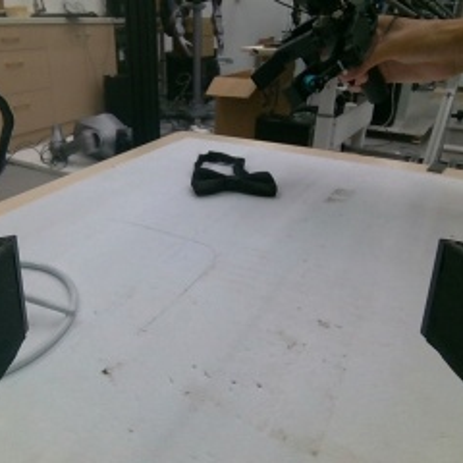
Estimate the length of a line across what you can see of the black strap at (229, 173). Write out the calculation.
Real size ≈ 9.2 cm
Edge pixels: (193, 173), (271, 173)
Size in the image = 271 - 193 = 78 px
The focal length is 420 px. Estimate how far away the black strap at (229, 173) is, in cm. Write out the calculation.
Distance = focal length * real size / size in the image = 420 * 9.2 / 78 = 49.5 cm
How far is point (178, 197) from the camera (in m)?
0.483
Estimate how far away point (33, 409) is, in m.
0.222
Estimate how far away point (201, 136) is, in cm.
77.0
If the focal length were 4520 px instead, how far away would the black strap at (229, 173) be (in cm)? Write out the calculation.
Distance = focal length * real size / size in the image = 4520 * 9.2 / 78 = 533.1 cm
